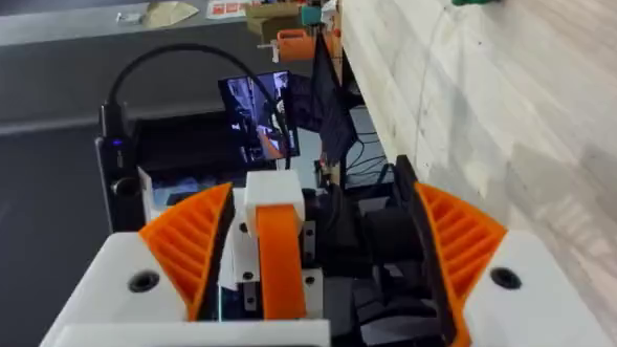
Input: What depth does the camera see point column 581, row 213 at (meters)? Answer in a sentence.
Output: Along the camera's viewing axis, point column 581, row 213 is 0.20 meters out.
Input: Judge whether point column 9, row 202 lies more than 2 meters away from the camera. (yes/no)
Output: Yes
Input: how far point column 510, row 126 from point column 453, row 231
Measure in meters. Answer in a sentence.
Output: The distance separating point column 510, row 126 and point column 453, row 231 is roughly 0.16 meters.
Input: What's the length of the vector from point column 37, row 150 to point column 581, row 213 (meters)? Answer in a sentence.
Output: The direct distance between point column 37, row 150 and point column 581, row 213 works out to 3.64 meters.
Input: If you stretched a string from point column 153, row 107 straight to point column 9, row 202, how long would it be (meters)? Answer in a sentence.
Output: The estimated distance from point column 9, row 202 to point column 153, row 107 is 1.34 meters.
Input: Depth difference? point column 153, row 107 vs. point column 453, row 231. Measure in meters. Answer in a sentence.
Output: In this image, point column 153, row 107 is behind point column 453, row 231 by roughly 3.38 meters.
Input: From this vantage point, how far off is point column 173, row 25 (meters)? Answer in a sentence.
Output: In camera coordinates, point column 173, row 25 has a depth of 3.03 meters.
Input: How far does the camera sit from point column 510, row 126 (meters)? Answer in a sentence.
Output: By my estimate, point column 510, row 126 is 0.26 meters from the camera.
